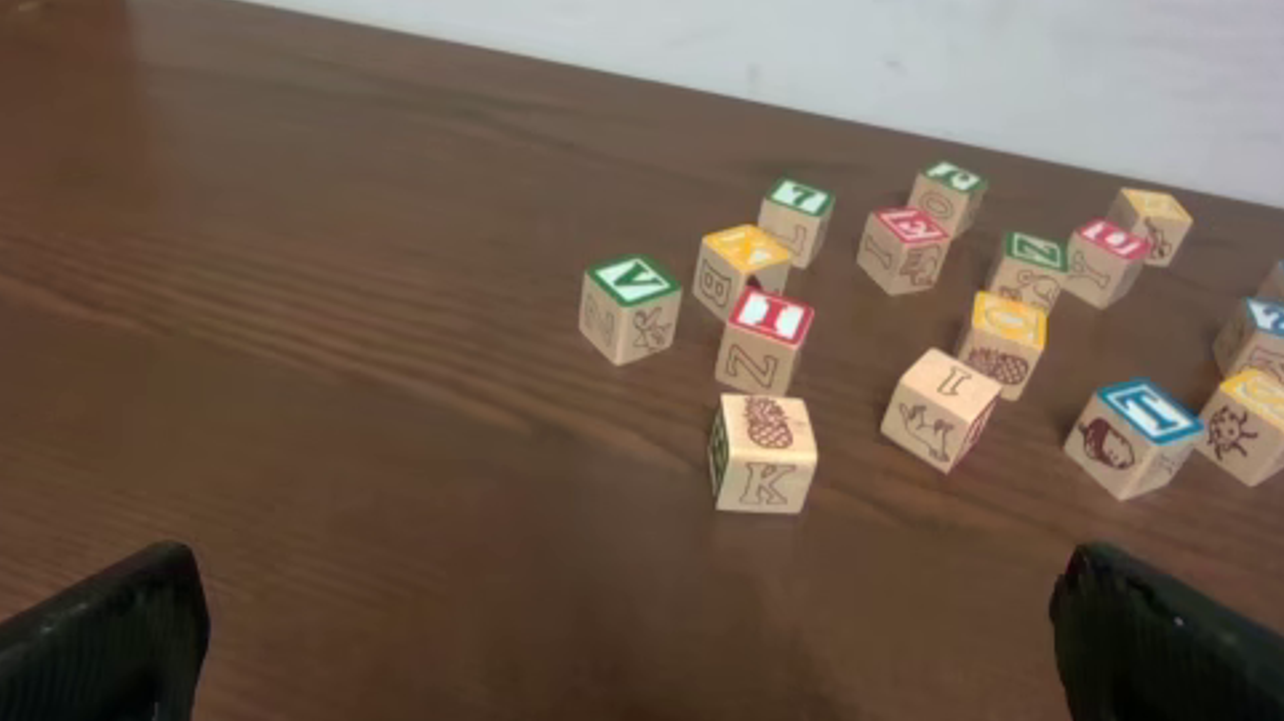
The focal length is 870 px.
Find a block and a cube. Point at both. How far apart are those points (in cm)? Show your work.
Block: at (762, 447), depth ≈ 28.7 cm
Cube: at (1135, 433), depth ≈ 31.5 cm
Offset across the image ≈ 14.2 cm
Depth offset = 31.5 - 28.7 = 2.8 cm
Distance = √(offset across the image² + depth offset²) = √(14.2² + 2.8²) = 14.5 cm
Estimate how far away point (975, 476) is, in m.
0.329
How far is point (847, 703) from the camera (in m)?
0.249
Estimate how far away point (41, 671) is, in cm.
7.2
